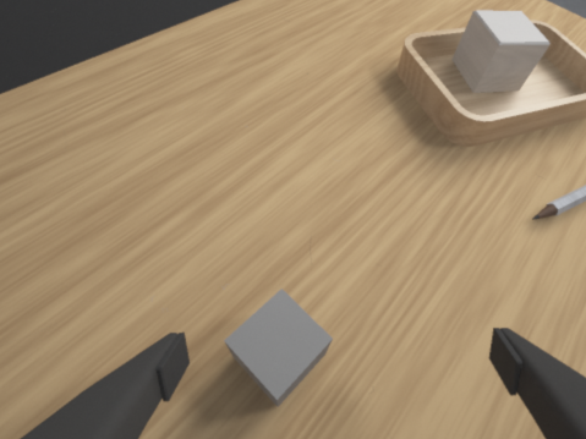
Describe the move, relative to the hand, that would put the fingertips at the block at <498, 50>. For the tool tip to get to the block at <498, 50>, move it 0.100 meters to the right, 0.100 meters up and 0.147 meters forward.
Describe the move, relative to the hand, that would put the fingertips at the tray at <542, 86>. For the tool tip to get to the tray at <542, 86>, move it 0.152 meters to the right, 0.080 meters up and 0.186 meters forward.
Describe the move, relative to the hand, that would put the fingertips at the cube at <279, 346>. For the tool tip to get to the cube at <279, 346>, move it 0.020 meters to the left, 0.005 meters down and 0.006 meters forward.
Describe the move, relative to the hand, that would put the fingertips at the spot at pixel <496, 144>. For the tool tip to get to the spot at pixel <496, 144>, move it 0.101 meters to the right, 0.044 meters up and 0.135 meters forward.
Describe the move, relative to the hand, that would put the fingertips at the spot at pixel <257, 209>. For the tool tip to get to the spot at pixel <257, 209>, move it 0.040 meters to the left, 0.020 meters up and 0.075 meters forward.
